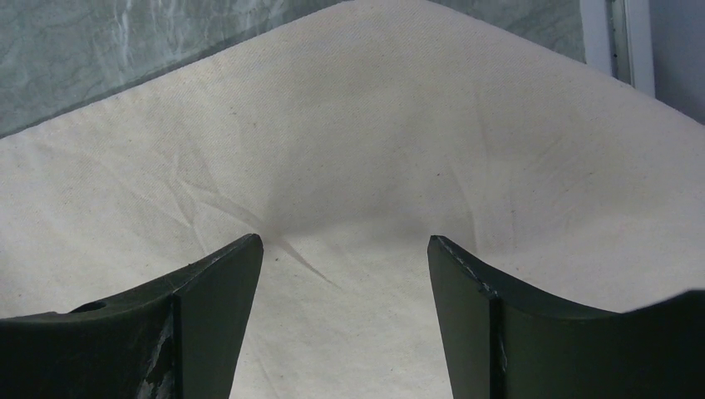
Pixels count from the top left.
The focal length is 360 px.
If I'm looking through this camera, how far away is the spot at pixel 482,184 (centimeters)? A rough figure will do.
16

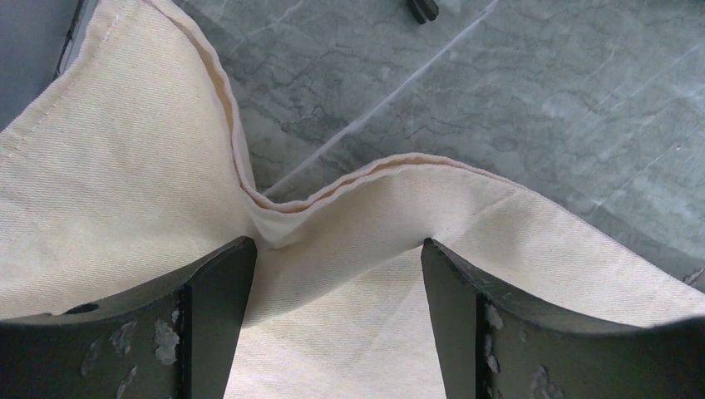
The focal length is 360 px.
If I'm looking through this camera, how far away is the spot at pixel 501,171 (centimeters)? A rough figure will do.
15

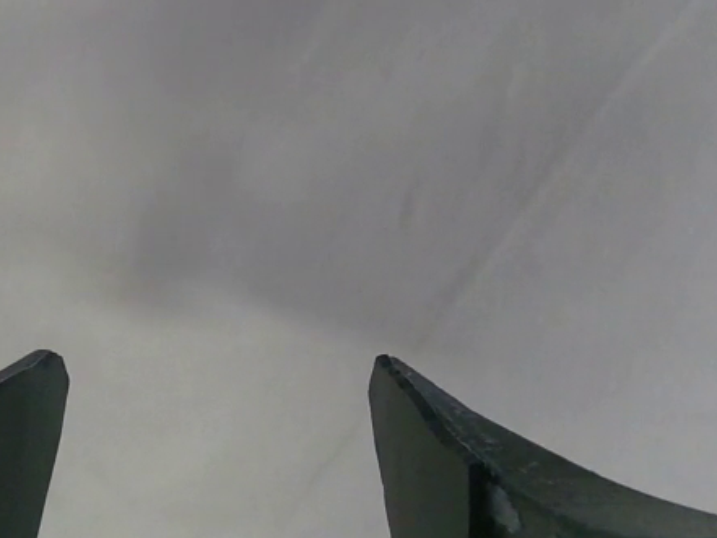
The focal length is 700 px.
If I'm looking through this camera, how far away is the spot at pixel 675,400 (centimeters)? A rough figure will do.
22

